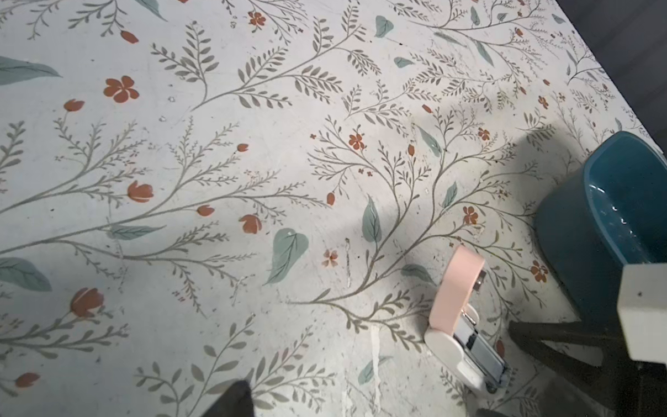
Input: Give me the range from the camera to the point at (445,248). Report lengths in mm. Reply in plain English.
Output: Looking through the camera, the point at (445,248) is about 265 mm away.
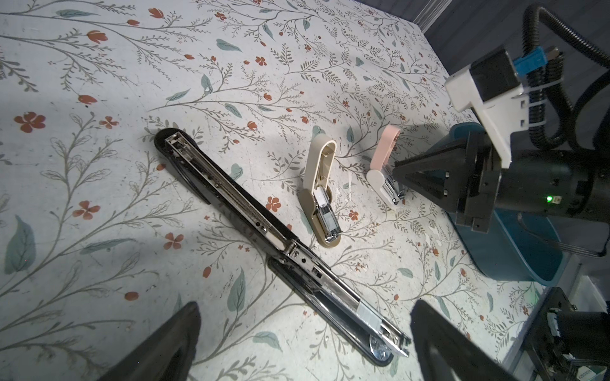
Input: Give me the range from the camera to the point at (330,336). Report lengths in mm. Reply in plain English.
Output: Looking through the camera, the point at (330,336) is about 201 mm away.
